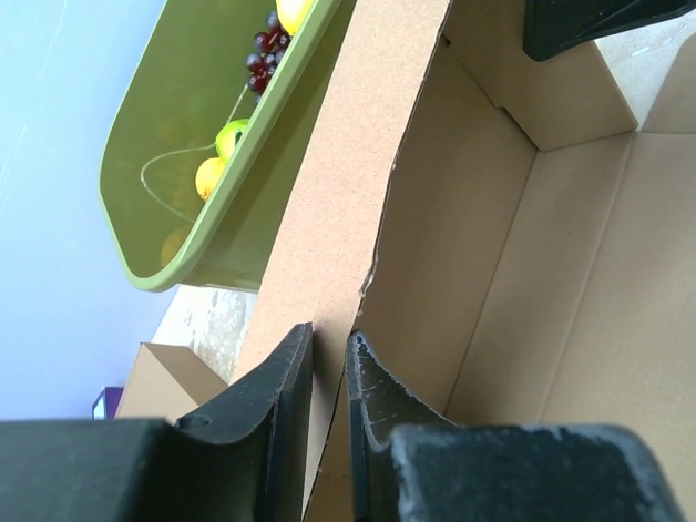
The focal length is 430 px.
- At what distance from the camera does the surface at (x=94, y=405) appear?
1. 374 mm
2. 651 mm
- 2. 651 mm
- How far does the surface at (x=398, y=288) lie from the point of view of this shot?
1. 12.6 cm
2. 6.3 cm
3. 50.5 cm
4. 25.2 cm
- 4. 25.2 cm
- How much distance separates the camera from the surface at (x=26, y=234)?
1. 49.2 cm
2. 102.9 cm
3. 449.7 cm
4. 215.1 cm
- 1. 49.2 cm
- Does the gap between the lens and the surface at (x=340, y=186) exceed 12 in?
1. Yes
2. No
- 2. No
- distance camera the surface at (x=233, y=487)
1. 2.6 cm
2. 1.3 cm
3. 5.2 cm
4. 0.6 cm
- 3. 5.2 cm
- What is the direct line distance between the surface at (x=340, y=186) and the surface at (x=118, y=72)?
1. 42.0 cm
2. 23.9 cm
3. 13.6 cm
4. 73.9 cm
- 1. 42.0 cm
